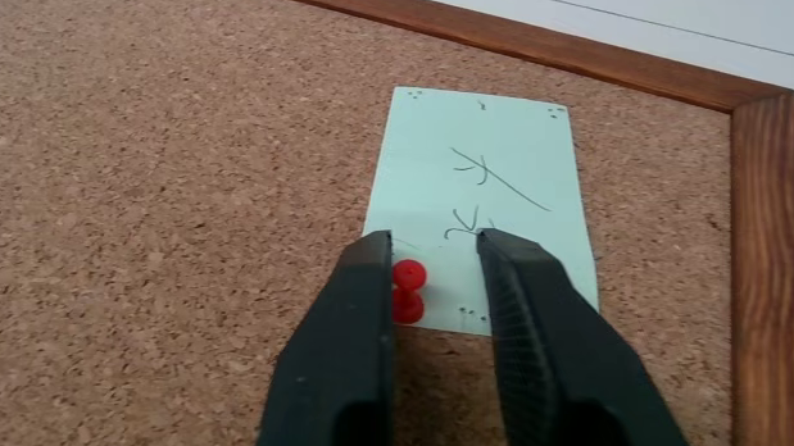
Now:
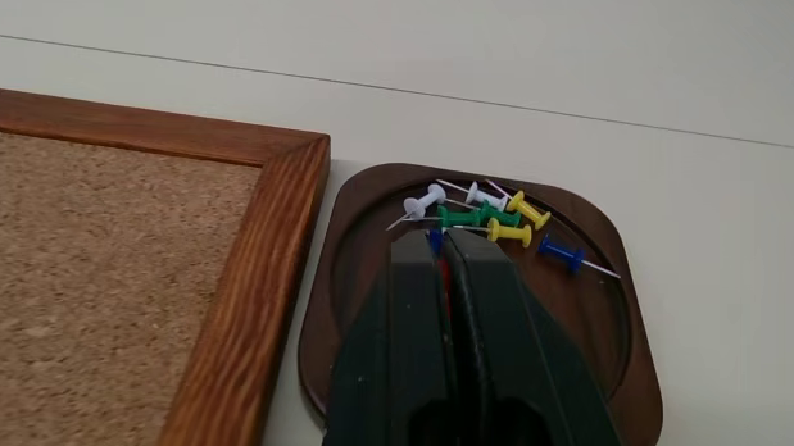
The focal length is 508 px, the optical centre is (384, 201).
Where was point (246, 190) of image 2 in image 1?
[719, 133]
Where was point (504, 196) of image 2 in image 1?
out of view
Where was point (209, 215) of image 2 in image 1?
[689, 151]
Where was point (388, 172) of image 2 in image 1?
out of view
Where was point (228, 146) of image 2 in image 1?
[688, 86]
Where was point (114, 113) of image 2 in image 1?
[559, 39]
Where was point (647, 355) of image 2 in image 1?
out of view
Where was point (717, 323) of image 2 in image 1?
out of view
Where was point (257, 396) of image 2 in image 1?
out of view
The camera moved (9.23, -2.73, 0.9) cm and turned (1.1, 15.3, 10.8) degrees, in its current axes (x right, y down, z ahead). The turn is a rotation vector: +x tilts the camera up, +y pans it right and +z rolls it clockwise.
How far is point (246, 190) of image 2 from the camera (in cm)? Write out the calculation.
Same point in image 1: (719, 133)
Lens distortion: small
Corrected for the turn = (719, 133) rotated by (-1.1, -15.3, -10.8) degrees = (535, 108)
Shift in x = 535 - 246 = 289 px
Pixels from centre = 535 - 384 = 151 px
Depth = (focal length · move right - pixels from centre · move ahead) / shift = (508 · 9.23 - 151 · 0.9) / 289 = (4688.84 - 135.9) / 289 = 4552.94 / 289 = 15.8 cm
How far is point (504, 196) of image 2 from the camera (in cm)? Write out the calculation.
Same point in image 1: out of view, so can't triangulate
Depth by eye ≈ 17.0 cm
